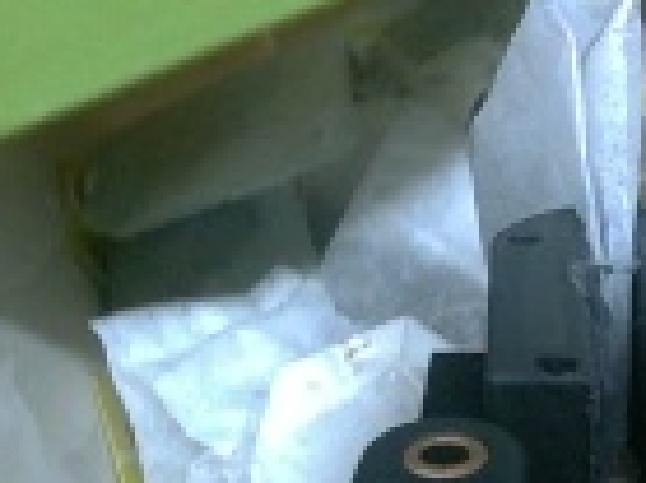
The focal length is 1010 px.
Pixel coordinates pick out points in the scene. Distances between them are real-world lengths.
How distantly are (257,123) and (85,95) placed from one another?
83 mm

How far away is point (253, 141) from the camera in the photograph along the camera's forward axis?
0.193 m

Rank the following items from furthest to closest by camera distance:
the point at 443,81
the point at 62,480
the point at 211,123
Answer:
the point at 211,123
the point at 443,81
the point at 62,480

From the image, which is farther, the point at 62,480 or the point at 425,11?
the point at 425,11

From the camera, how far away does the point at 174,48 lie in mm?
114

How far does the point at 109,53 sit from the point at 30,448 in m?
0.062

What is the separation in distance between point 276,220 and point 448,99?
3.8cm

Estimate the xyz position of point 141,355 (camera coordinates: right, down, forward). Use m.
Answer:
(-0.028, 0.018, 0.166)

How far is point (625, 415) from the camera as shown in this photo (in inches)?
3.81

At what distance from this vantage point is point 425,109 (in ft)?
0.573

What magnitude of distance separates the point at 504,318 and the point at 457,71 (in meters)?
0.099

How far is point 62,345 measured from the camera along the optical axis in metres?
0.173

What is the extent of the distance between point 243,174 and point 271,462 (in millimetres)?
72

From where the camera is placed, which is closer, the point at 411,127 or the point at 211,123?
the point at 411,127

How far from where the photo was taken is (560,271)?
0.093 meters

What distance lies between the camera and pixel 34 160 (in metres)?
0.196

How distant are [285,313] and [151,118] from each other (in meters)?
0.058

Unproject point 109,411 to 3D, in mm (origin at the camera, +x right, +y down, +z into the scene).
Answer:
(-34, 28, 174)

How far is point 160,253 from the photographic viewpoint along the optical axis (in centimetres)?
19.3

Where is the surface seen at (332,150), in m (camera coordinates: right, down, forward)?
(0.002, -0.016, 0.186)

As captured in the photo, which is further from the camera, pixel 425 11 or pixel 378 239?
pixel 425 11

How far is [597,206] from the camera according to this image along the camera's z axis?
0.107 metres

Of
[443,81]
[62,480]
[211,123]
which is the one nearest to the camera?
[62,480]
